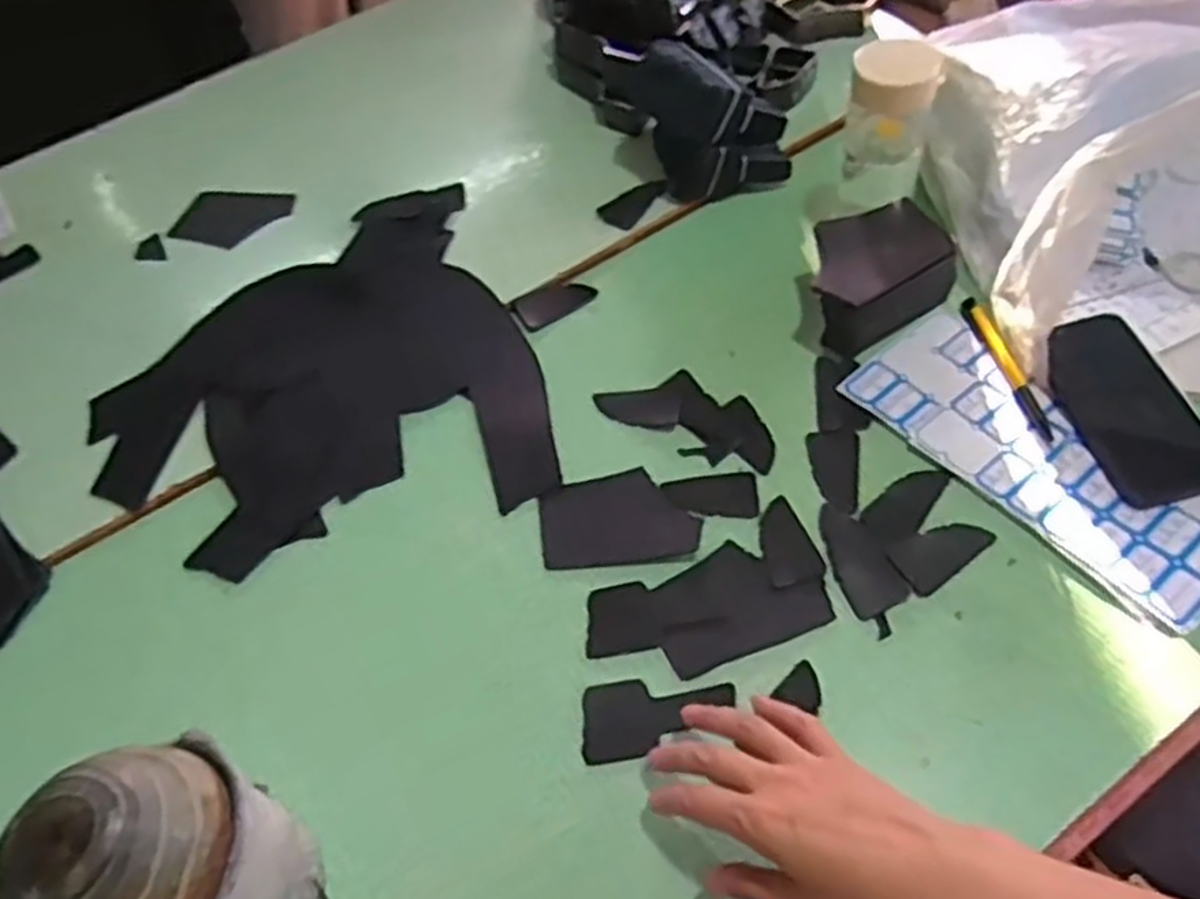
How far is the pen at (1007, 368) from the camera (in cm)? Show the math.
Edges: (965, 299), (1052, 440)
Real size parallel to the image plane ≈ 12.0 cm
Size in pixels = √((1052 − 965)² + (440 − 299)²) = 166 px
Focal length ≈ 920 px
Depth = focal length × real size ÷ size in pixels = 920 × 12.0 ÷ 166 = 66.5 cm
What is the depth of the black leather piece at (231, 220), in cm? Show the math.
Edges: (167, 236), (295, 197)
Real size parallel to the image plane ≈ 12.8 cm
Size in pixels = √((295 − 167)² + (236 − 197)²) = 134 px
Depth = focal length × real size ÷ size in pixels = 920 × 12.8 ÷ 134 = 87.9 cm
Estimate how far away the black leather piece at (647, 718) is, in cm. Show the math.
Edges: (582, 728), (735, 703)
Real size parallel to the image plane ≈ 9.2 cm
Size in pixels = √((735 − 582)² + (728 − 703)²) = 155 px
Depth = focal length × real size ÷ size in pixels = 920 × 9.2 ÷ 155 = 54.6 cm
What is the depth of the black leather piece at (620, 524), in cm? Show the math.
Edges: (540, 538), (701, 520)
Real size parallel to the image plane ≈ 11.1 cm
Size in pixels = √((701 − 540)² + (538 − 520)²) = 162 px
Depth = focal length × real size ÷ size in pixels = 920 × 11.1 ÷ 162 = 63.0 cm
